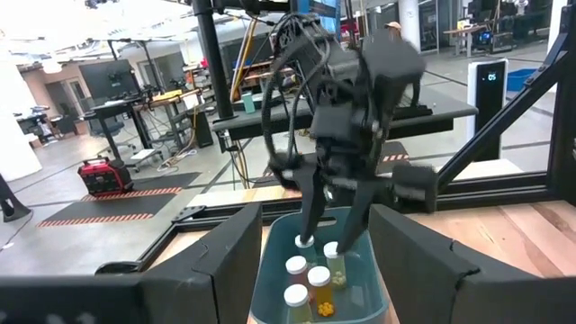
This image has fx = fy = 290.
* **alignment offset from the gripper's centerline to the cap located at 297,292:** Left by 0.3 centimetres and down by 19.6 centimetres.
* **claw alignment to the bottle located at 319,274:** Right by 2.4 centimetres and down by 19.3 centimetres.
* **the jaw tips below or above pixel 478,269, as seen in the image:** Above.
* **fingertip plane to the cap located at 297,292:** 16.8 centimetres.
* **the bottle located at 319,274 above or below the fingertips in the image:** Below.
